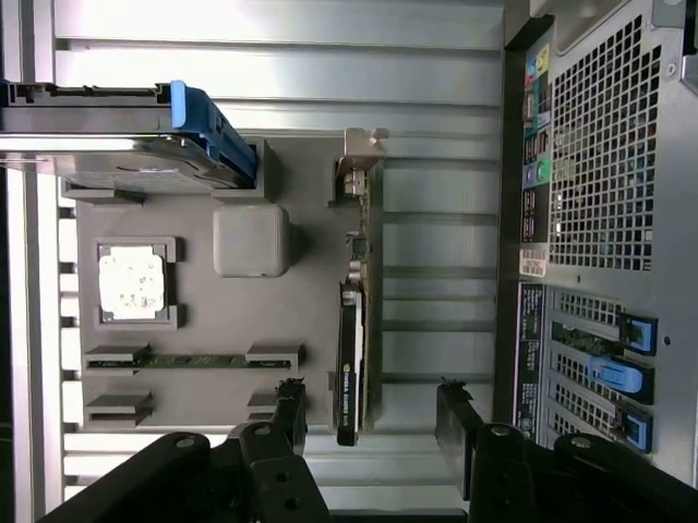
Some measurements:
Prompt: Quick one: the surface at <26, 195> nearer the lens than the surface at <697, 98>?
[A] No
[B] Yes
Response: A

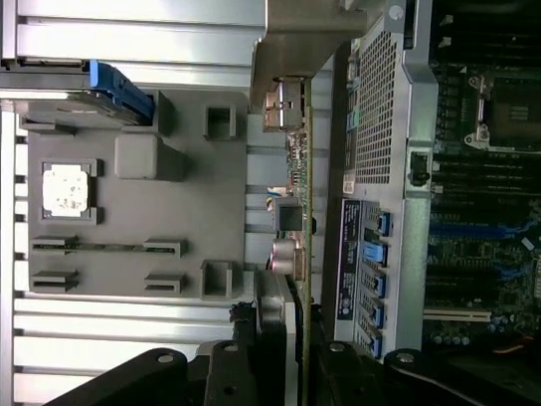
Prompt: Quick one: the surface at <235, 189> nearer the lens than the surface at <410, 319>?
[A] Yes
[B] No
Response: B

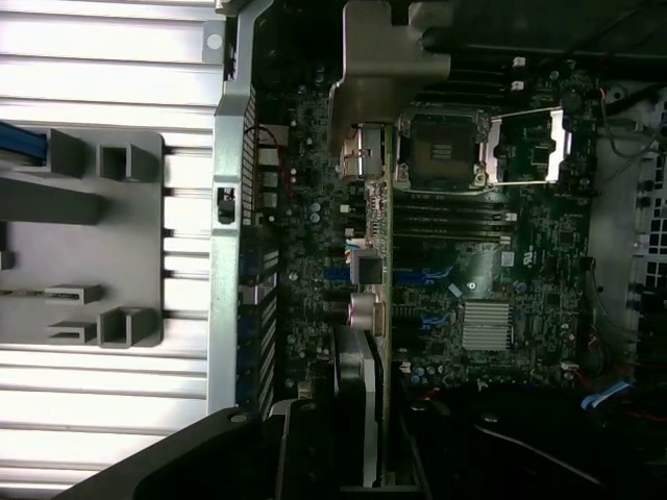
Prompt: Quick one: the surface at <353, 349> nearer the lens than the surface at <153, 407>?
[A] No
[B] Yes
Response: B

